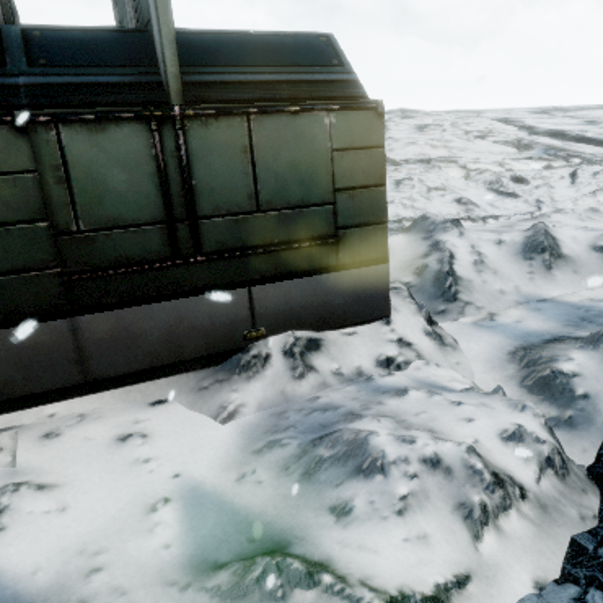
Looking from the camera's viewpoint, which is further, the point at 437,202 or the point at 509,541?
the point at 437,202

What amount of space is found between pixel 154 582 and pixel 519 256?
7.80m

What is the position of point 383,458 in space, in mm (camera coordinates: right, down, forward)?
(594, 1123, 3647)

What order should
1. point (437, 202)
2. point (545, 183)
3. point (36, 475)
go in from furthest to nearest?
point (545, 183)
point (437, 202)
point (36, 475)

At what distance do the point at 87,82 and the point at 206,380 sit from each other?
10.6ft

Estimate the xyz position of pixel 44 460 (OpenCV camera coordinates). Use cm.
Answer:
(-232, 145, 481)

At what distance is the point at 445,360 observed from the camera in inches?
240

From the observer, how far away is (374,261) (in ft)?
20.8

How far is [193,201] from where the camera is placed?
5.37 metres

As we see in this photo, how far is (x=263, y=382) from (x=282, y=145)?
2523mm

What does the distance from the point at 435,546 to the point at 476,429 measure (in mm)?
1166

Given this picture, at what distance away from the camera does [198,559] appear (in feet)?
11.5

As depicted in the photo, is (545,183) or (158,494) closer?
(158,494)

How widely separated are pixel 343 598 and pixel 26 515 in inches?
106

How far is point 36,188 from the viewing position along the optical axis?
4.84 meters

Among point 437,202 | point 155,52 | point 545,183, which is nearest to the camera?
point 155,52

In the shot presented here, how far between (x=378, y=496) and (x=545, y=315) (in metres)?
4.90

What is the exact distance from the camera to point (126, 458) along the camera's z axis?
4715 millimetres

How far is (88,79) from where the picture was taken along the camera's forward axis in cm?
533

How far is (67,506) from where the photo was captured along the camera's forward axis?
418 centimetres

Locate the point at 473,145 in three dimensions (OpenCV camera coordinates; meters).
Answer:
(7.63, -6.82, 22.88)

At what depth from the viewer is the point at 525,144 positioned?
22743 millimetres

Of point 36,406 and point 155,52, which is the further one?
point 155,52
